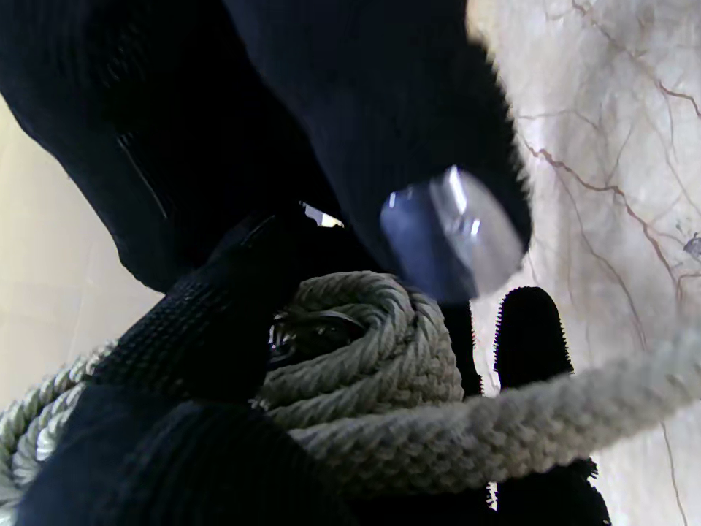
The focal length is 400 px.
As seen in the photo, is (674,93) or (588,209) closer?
(674,93)

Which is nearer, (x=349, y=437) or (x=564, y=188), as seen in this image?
(x=349, y=437)

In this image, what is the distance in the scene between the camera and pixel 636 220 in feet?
0.641

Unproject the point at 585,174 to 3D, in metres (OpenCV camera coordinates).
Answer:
(0.140, -0.053, 0.240)

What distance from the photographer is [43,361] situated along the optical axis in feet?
1.200

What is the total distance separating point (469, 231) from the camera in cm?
4.4

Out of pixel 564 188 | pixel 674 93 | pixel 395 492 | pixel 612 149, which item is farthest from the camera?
pixel 564 188

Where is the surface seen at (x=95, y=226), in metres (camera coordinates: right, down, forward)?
(-0.258, -0.037, 0.404)

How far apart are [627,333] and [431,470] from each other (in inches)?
6.79

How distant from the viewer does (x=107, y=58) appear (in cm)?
6.9

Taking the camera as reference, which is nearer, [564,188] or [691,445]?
[691,445]

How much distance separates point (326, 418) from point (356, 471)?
0.013 m

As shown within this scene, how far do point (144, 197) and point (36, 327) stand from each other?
15.44 inches

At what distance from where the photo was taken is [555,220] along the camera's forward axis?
26.5 centimetres

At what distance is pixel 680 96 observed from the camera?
17.9 centimetres

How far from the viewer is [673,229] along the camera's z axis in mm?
174

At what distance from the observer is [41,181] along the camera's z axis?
1.317 feet

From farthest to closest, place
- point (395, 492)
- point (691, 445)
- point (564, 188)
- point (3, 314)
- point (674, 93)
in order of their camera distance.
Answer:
point (3, 314)
point (564, 188)
point (674, 93)
point (691, 445)
point (395, 492)

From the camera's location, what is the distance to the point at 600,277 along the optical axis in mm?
216

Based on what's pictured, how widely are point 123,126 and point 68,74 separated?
1.1 cm

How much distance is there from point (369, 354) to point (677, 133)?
18.6 centimetres

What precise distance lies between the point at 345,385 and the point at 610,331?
181 millimetres

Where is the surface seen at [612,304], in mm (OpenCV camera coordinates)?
(135, 21, 205)
